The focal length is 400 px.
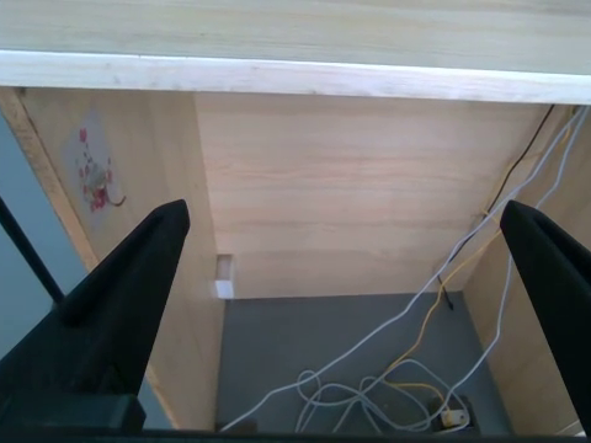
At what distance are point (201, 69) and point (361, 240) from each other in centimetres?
80.7

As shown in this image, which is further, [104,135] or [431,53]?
[104,135]

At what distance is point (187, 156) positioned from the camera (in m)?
0.66

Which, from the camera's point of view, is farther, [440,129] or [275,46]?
[440,129]

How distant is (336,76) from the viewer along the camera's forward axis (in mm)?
241

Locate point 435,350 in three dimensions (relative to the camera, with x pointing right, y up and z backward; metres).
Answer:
(0.369, -0.346, -1.069)

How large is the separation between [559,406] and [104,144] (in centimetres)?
96.1

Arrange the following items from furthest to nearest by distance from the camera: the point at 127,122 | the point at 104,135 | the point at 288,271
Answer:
the point at 288,271 → the point at 127,122 → the point at 104,135

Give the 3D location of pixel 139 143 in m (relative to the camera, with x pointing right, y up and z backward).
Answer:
(-0.164, 0.081, -0.437)

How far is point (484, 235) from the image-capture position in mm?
1011

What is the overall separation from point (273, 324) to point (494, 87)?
0.93 m

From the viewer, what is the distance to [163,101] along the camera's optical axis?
52.7 centimetres

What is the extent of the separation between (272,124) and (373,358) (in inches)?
25.84

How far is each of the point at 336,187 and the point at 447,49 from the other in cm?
61.6

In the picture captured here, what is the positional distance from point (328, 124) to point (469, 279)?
0.67 metres

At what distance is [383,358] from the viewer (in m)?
1.05

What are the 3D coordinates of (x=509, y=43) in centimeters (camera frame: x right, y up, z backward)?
(14.4, 12.0, -27.2)

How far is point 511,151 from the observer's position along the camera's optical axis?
0.84 metres

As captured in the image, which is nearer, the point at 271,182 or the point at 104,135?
the point at 104,135

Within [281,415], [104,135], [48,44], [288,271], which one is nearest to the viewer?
[48,44]

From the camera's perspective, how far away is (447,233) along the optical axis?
100.5cm

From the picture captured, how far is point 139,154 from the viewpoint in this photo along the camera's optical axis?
0.44m

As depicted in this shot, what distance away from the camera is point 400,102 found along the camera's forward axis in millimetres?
743
